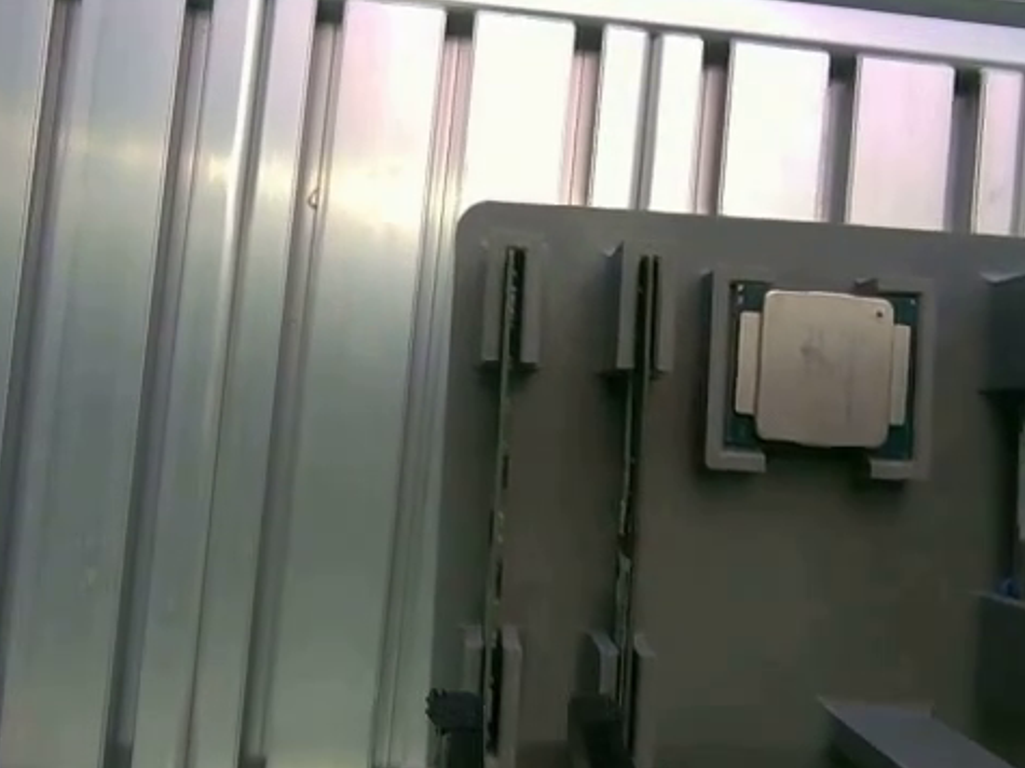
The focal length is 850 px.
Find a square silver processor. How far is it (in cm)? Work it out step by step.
Pixel: (823, 357)
Endpoints: (739, 363), (904, 375)
Size in the image = sqrt((904 - 739)**2 + (375 - 363)**2) = 165 px
Physical size ~ 4.8 cm
Distance = focal length * physical size / size in the image = 850 * 4.8 / 165 = 24.7 cm
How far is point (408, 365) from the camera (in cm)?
25.6
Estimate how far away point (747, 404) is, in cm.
23.6
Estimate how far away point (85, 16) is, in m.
0.26
